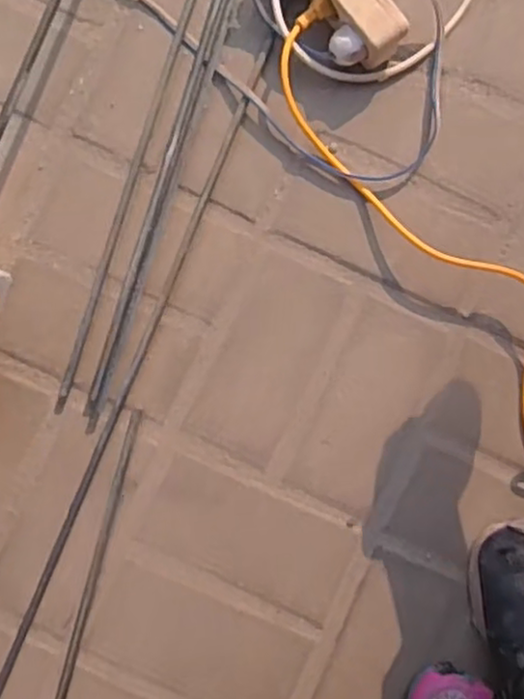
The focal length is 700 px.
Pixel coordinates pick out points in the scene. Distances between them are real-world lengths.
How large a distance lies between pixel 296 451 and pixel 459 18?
1.466 ft

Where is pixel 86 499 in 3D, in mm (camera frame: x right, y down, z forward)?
(-163, 139, 680)

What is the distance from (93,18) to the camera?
0.669 meters

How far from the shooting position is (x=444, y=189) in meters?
0.668

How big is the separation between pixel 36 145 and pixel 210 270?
0.679 feet

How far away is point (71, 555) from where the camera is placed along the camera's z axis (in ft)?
2.236

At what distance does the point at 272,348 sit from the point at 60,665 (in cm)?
35.4

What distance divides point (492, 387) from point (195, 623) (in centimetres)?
35.7

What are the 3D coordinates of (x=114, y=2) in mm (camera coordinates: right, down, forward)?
(-143, -335, 668)

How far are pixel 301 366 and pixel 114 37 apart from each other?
1.200ft

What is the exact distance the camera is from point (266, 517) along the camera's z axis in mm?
682

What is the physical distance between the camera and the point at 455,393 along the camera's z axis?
677 mm

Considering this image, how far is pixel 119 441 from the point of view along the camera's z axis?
0.679 meters

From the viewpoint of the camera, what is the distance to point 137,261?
0.670 m

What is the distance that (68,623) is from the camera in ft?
2.250

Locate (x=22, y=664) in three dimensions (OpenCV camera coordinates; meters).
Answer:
(-0.221, 0.291, 0.689)

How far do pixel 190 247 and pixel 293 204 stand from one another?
10.8 centimetres

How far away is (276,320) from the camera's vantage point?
0.679 metres
